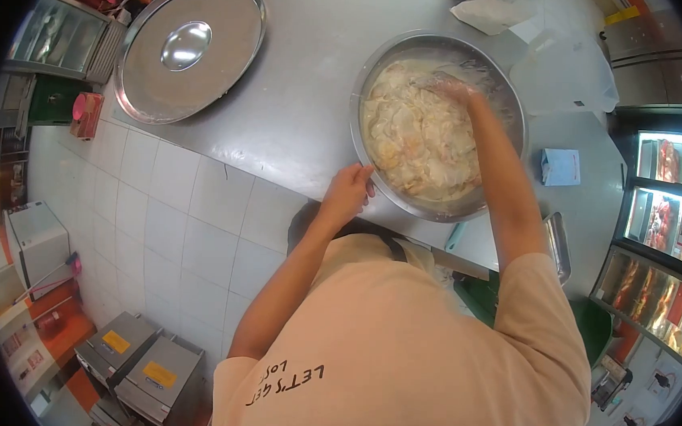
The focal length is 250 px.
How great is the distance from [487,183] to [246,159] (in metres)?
0.49

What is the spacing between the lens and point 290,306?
33.4 cm

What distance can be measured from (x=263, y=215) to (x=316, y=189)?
0.92 meters

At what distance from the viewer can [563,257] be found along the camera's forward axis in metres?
0.56

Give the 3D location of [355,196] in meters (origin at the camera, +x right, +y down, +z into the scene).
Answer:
(0.022, -0.025, 0.377)

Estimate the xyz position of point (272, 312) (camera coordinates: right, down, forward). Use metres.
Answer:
(-0.102, 0.146, 0.332)

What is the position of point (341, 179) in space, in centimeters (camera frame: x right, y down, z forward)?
(0.1, -5.4, 39.0)

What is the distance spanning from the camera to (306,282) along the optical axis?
0.35m

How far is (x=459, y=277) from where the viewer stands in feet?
4.79

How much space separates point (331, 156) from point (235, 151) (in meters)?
0.23

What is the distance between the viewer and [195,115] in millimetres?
495

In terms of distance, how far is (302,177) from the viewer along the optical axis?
1.771ft

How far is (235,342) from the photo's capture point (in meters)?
0.33

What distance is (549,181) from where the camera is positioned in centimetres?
51.2

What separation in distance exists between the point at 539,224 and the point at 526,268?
0.08 metres

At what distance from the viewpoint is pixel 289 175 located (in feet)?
1.76

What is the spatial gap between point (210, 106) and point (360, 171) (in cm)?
40.2
